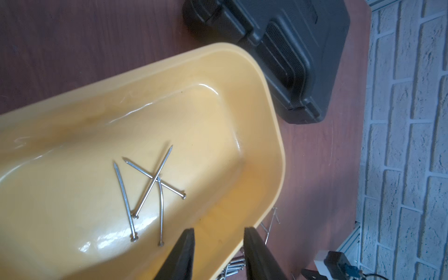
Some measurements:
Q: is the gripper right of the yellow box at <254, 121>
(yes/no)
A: No.
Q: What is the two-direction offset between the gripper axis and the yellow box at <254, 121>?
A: 4.0 cm to the right and 2.7 cm up.
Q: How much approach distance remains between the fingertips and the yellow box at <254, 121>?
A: 11.3 cm.
